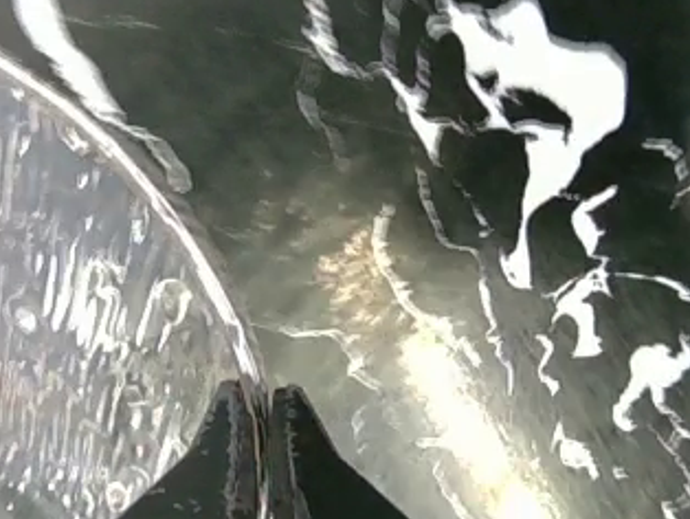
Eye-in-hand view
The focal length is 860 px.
Operator: hey which is further back, pixel (181,407) or pixel (80,97)
Robot: pixel (80,97)
Operator: how far away is pixel (627,412) from pixel (401,34)
Give it in cm.
Robot: 9.2
Operator: Not the pixel distance, the real one: how far is pixel (80,97) from pixel (669,185) in cm?
Robot: 13.2
Operator: Depth estimate for pixel (510,383), please. Give it in cm.
Robot: 19.1
Operator: how far away is pixel (579,227) from the camera in this shot
Give it in cm.
Robot: 17.6
Operator: Does pixel (401,34) fall at a range of less than 40 cm from the camera? Reply YES or NO.
Robot: YES
